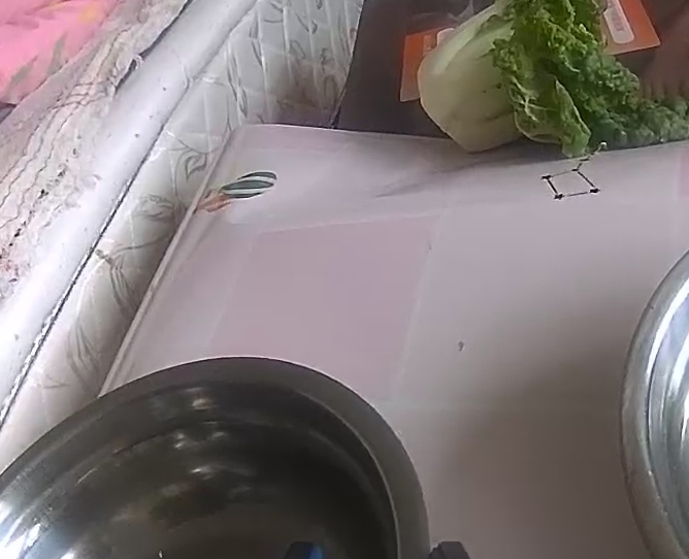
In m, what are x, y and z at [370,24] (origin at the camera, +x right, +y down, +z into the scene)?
(0.022, -0.224, 0.650)

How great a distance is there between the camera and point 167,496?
0.673 feet

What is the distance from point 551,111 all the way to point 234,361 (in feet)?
0.79

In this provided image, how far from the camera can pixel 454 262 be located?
1.071 feet

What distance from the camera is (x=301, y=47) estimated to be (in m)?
0.82

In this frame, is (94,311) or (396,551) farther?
(94,311)

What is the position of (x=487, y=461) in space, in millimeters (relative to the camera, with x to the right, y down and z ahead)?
(49, 61, 254)

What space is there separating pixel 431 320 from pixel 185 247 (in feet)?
0.61

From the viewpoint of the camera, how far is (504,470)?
0.817 ft

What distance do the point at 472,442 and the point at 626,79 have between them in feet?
0.74

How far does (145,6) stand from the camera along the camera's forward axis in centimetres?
62.4

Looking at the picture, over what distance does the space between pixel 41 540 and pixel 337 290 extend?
18.3 cm

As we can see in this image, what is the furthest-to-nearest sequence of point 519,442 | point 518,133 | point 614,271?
point 518,133, point 614,271, point 519,442

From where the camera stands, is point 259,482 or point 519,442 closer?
point 259,482

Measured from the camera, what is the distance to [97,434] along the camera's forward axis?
206 mm

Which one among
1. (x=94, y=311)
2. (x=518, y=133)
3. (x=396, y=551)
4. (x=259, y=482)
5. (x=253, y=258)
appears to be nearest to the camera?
(x=396, y=551)

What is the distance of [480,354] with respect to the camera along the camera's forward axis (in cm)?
28.8

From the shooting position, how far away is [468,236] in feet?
1.09

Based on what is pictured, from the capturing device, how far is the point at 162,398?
0.676 ft

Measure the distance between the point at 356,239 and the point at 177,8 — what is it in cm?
36.4

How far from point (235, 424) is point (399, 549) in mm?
69

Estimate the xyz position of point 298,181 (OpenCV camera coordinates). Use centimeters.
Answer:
(-2.6, -5.7, 44.5)

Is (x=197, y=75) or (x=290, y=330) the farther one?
(x=197, y=75)
